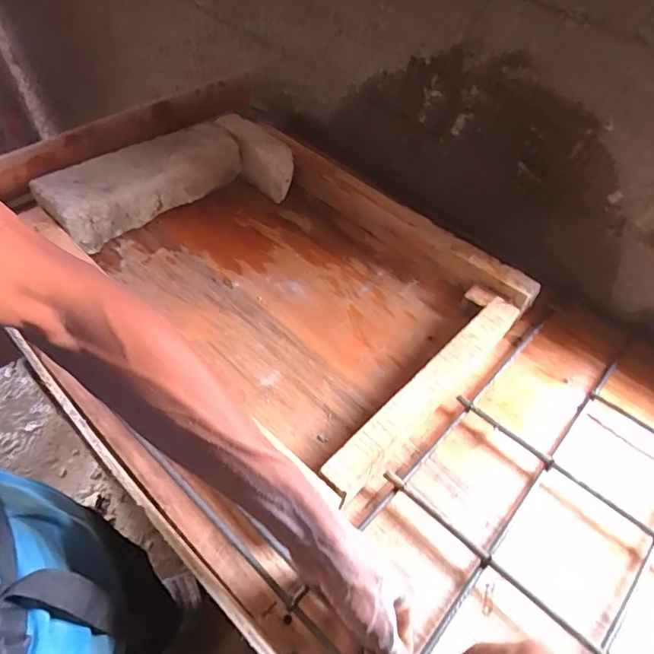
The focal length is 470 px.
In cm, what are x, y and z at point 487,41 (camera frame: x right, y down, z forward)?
(19.8, -35.3, 57.6)

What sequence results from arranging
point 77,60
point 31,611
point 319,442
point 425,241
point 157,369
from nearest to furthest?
point 157,369
point 31,611
point 319,442
point 425,241
point 77,60

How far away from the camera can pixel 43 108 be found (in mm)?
2118

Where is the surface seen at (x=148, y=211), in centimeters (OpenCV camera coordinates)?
(-26.7, -17.3, 69.7)

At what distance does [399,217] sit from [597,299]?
1.017ft

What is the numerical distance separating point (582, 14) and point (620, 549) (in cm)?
60.3

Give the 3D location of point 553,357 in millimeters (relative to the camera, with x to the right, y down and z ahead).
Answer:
(296, 40, 609)

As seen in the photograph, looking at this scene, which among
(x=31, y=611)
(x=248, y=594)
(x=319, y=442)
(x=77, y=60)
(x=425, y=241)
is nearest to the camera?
(x=31, y=611)

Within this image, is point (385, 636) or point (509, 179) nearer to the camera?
point (385, 636)

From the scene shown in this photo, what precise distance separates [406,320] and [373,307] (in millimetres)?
48

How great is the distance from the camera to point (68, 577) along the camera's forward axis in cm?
34.9

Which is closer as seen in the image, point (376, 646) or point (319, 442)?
point (376, 646)

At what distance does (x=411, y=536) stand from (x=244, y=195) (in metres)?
0.608

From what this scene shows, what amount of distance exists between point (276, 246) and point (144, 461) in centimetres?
36.3

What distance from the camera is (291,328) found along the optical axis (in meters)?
0.611

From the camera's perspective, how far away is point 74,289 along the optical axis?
0.286 meters

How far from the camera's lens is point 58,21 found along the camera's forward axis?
4.352 ft

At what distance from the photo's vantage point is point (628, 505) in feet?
1.627

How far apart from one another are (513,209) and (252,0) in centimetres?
66.2

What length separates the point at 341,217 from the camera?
0.767 meters

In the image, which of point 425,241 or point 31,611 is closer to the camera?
point 31,611

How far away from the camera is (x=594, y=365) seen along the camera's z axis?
1.993 feet

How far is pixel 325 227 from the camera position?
30.14 inches
